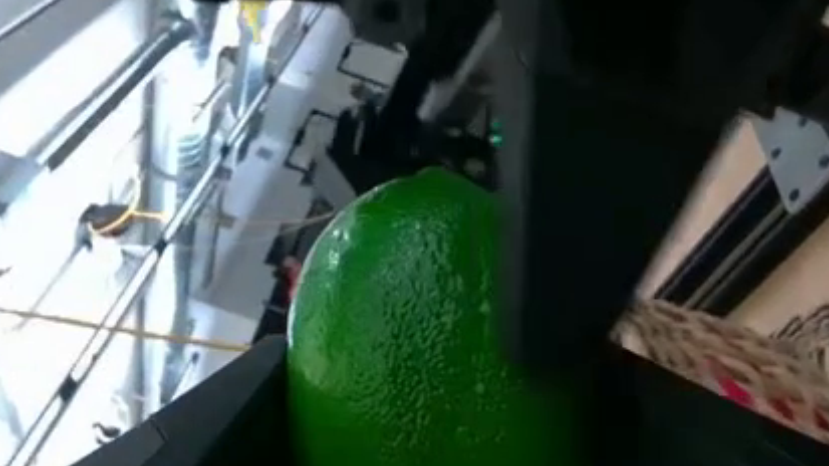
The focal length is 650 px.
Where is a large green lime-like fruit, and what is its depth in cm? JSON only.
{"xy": [436, 446], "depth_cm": 8.4}
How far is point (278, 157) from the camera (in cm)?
550.5
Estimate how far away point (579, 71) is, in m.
0.081
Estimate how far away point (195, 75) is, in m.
5.034
